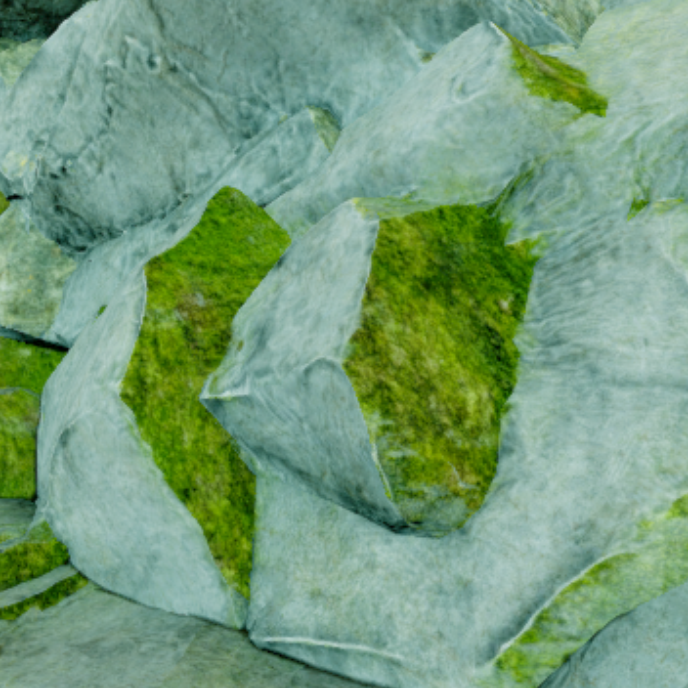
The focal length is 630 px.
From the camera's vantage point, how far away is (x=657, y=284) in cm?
302

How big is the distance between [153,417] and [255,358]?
629mm

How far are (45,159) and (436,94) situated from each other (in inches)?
147

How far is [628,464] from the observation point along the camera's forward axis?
105 inches

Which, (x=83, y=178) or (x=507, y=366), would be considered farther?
(x=83, y=178)

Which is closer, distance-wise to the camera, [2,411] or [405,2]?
[405,2]

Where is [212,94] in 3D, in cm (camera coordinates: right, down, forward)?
(-101, -190, 450)

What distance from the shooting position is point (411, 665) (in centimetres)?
287

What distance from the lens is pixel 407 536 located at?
3109 mm

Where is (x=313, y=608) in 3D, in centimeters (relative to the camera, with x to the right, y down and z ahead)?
(-18, 129, 320)

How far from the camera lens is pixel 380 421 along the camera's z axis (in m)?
2.74

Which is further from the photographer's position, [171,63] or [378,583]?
[171,63]

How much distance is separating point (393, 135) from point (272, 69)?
1172 millimetres

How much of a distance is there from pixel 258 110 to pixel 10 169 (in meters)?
3.07

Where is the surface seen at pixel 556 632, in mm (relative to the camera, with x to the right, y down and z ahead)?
(760, 1068, 2621)

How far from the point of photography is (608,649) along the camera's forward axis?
8.25 feet

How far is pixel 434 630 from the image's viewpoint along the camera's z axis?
2.86 metres

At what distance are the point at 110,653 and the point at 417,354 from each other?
225cm

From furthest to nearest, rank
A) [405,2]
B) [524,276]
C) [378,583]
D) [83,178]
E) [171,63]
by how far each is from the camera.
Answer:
[83,178] → [171,63] → [405,2] → [524,276] → [378,583]

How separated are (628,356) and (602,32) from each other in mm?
2287

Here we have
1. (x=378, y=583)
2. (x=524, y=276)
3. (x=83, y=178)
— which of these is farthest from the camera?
(x=83, y=178)

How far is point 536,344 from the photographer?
3297 mm

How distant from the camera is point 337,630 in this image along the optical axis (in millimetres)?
3088
